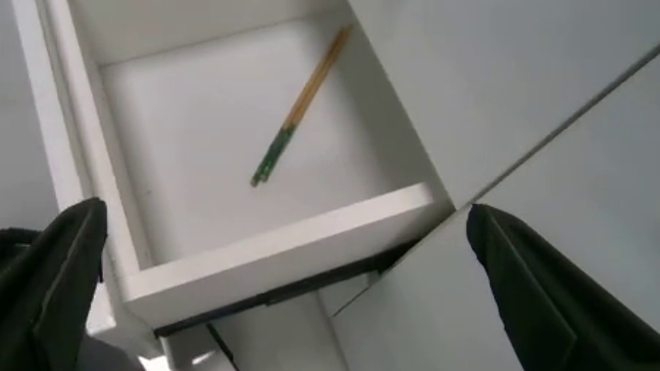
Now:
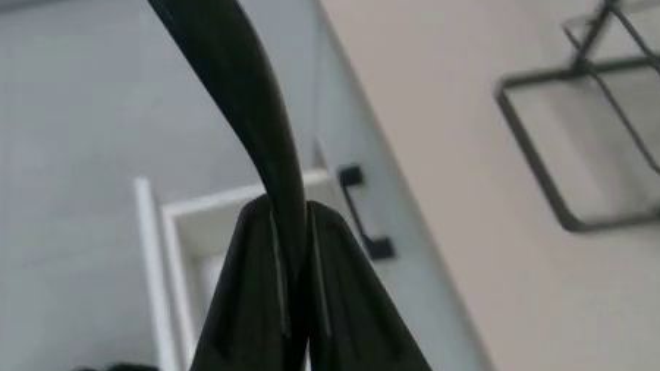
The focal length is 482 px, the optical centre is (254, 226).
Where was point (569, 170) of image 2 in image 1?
out of view
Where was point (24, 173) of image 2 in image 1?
out of view
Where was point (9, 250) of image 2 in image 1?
out of view
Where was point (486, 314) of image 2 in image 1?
out of view
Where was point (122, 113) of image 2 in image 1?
out of view
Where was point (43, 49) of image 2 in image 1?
out of view
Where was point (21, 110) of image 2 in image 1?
out of view
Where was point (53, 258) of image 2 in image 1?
out of view
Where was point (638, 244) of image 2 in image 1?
out of view
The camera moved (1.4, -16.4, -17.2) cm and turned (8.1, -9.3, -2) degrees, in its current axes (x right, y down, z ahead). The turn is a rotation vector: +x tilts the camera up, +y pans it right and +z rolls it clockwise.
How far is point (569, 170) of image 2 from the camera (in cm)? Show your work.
Match in image 1: out of view, so can't triangulate
Estimated depth ≈ 31.3 cm
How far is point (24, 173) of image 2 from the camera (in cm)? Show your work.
Match in image 1: out of view, so can't triangulate
Estimated depth ≈ 138.7 cm
